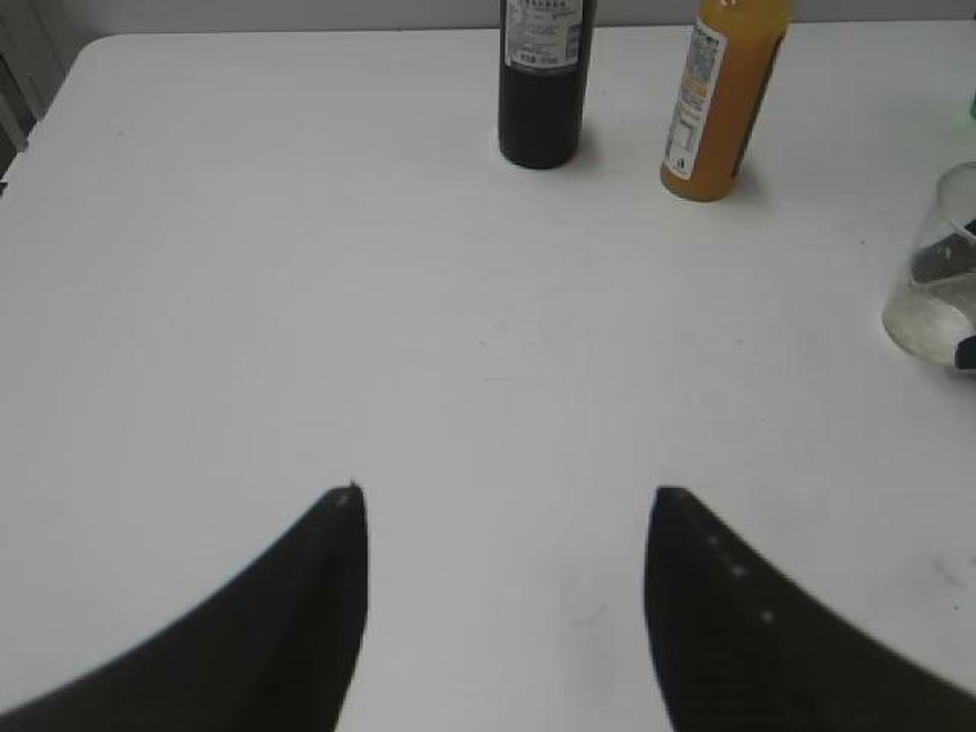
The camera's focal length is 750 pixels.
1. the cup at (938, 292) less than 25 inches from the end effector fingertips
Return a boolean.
True
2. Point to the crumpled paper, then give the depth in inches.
Not in the image
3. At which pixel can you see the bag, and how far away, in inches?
Not in the image
